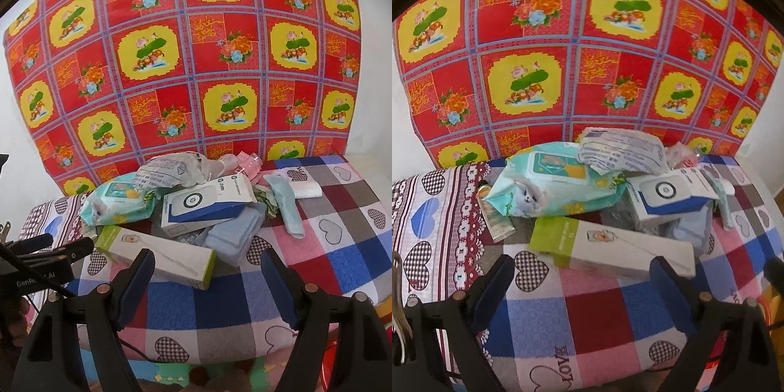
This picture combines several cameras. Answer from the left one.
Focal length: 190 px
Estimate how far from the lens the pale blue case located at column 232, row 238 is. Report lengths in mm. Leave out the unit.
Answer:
274
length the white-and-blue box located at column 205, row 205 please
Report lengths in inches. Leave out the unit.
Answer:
6
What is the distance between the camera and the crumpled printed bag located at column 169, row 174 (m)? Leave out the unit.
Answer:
0.29
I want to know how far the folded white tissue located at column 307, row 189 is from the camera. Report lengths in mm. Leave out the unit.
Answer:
339
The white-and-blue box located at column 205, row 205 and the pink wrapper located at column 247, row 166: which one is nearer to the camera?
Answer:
white-and-blue box
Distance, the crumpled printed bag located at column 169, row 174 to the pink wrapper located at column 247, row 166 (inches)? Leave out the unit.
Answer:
6
